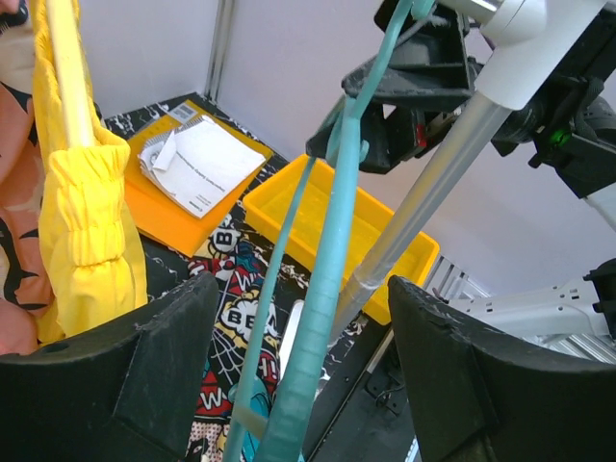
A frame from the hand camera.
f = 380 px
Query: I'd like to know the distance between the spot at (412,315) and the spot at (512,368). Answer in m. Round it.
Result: 0.06m
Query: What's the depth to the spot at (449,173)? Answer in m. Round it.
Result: 0.20m
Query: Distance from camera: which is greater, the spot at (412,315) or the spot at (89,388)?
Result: the spot at (412,315)
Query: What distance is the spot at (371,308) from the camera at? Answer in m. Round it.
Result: 0.69m
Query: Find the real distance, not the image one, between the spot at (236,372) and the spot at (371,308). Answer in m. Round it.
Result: 0.28m
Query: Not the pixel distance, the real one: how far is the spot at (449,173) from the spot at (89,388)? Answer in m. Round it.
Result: 0.19m
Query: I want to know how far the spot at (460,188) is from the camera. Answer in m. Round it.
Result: 0.79m
